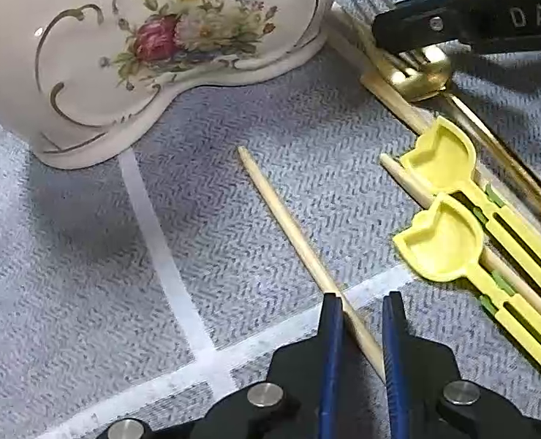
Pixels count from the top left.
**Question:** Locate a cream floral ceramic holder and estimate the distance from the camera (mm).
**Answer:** (131, 14), 141 millimeters

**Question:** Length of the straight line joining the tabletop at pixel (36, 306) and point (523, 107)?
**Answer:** about 210 millimeters

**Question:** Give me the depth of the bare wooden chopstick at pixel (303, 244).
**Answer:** about 146 millimeters

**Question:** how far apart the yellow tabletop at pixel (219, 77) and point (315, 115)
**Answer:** not in this picture

